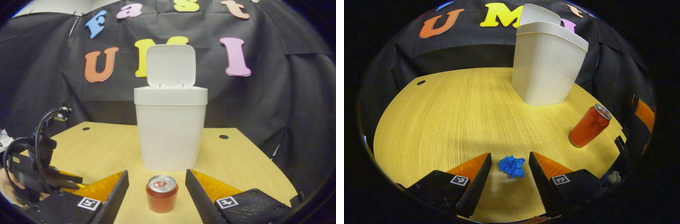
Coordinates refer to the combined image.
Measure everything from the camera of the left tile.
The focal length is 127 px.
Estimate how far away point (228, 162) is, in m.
0.389
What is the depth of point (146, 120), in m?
0.336
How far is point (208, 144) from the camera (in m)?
0.546
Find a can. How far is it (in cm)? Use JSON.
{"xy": [161, 194], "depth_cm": 18.6}
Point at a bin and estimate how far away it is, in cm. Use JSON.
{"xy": [171, 128], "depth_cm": 33.5}
